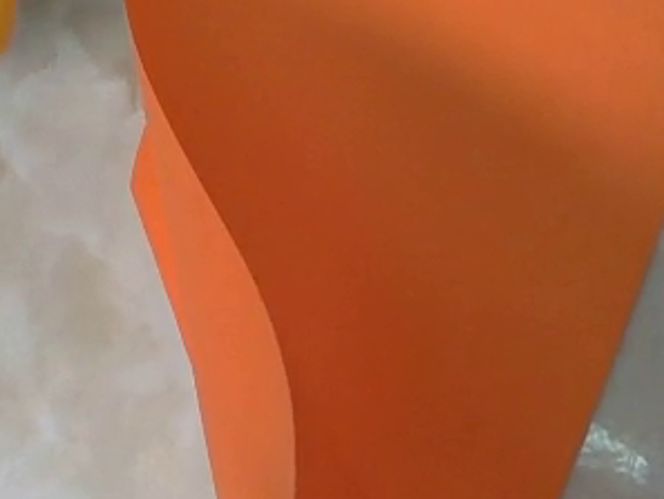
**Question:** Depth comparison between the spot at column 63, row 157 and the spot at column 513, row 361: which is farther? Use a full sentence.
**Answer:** Between the spot at column 63, row 157 and the spot at column 513, row 361, the one lying at greater depth is the spot at column 63, row 157.

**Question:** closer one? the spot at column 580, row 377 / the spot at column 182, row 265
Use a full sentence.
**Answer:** When the spot at column 580, row 377 and the spot at column 182, row 265 are compared by distance to the camera, the closer is the spot at column 580, row 377.

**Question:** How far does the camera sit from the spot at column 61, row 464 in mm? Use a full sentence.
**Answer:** The spot at column 61, row 464 sits 163 millimeters from the camera.

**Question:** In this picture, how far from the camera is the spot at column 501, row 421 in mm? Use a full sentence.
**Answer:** The depth of the spot at column 501, row 421 is 133 millimeters.

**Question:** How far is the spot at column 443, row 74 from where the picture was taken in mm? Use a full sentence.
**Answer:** Along the camera's viewing axis, the spot at column 443, row 74 is 148 millimeters out.

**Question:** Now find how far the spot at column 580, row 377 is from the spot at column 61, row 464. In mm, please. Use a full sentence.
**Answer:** The real-world distance between the spot at column 61, row 464 and the spot at column 580, row 377 is approximately 97 millimeters.

